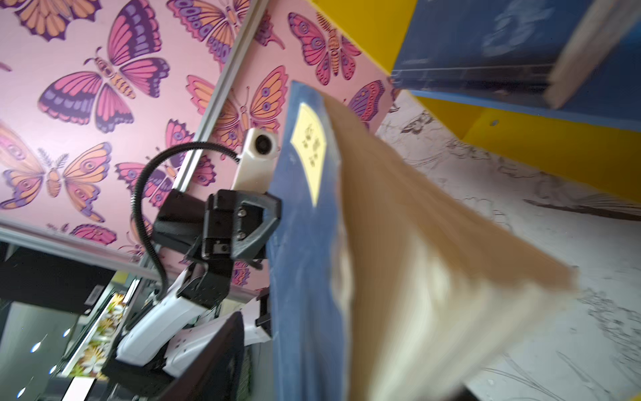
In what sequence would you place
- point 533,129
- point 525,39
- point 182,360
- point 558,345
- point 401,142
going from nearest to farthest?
point 525,39, point 558,345, point 533,129, point 182,360, point 401,142

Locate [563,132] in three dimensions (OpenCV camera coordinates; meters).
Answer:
(0.285, -0.067, 0.258)

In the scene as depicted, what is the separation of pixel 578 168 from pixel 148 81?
754mm

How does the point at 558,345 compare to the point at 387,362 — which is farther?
the point at 558,345

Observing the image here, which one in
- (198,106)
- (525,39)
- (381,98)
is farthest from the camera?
(381,98)

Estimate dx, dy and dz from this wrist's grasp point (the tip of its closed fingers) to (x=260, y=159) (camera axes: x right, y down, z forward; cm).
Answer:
(-6.2, -8.9, 16.6)

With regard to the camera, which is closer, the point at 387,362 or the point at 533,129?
the point at 387,362

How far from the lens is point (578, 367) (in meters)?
0.196

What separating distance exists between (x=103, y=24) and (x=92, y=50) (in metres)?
0.058

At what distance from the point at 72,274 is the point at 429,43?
1.002 metres

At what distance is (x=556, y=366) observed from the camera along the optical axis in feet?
0.676

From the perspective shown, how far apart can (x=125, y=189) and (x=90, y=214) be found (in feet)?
0.365

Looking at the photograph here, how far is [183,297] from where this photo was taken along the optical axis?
1.051ft

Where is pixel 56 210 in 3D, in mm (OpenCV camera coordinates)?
(-651, 36, 568)

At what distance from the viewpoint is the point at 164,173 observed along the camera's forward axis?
0.595 m

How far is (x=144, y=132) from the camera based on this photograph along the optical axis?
55.3cm

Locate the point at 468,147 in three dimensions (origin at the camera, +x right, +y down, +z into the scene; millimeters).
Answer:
(250, -72, 366)

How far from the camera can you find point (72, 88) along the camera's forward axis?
49.5cm

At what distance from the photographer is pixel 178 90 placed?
538mm

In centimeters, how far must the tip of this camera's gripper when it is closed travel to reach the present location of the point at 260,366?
69.7

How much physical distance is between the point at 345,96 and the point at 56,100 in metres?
0.672

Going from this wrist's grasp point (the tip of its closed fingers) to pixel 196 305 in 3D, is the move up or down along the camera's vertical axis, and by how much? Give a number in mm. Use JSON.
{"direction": "down", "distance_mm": 100}

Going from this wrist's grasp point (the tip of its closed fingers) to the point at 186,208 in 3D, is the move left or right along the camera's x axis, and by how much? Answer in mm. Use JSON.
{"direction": "left", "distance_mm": 160}

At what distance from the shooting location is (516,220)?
27.4cm

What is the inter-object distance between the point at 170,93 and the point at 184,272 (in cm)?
41.7

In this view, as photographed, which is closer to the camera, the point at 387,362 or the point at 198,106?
the point at 387,362

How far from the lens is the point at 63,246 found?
57.6cm
